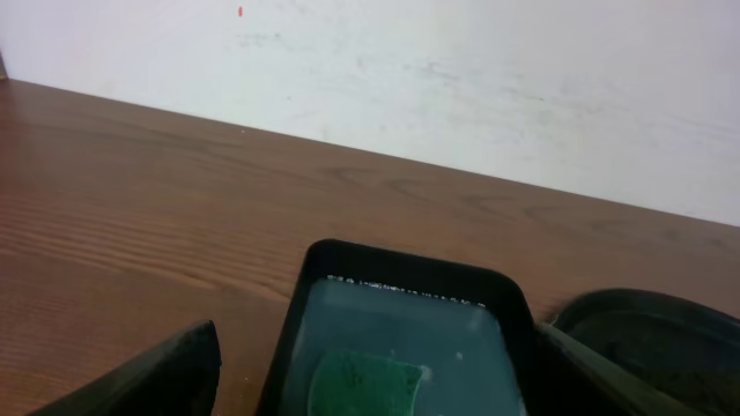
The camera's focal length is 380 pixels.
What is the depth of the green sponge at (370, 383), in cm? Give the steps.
Physical size ≈ 6.9 cm
Edge pixels: (311, 383), (417, 383)
Apparent size = 417 - 311 = 106 px
Depth = focal length × physical size / apparent size = 380 × 6.9 / 106 = 24.7 cm
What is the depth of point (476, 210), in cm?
50.3
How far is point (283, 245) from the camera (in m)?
0.36
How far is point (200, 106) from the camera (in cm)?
56.3
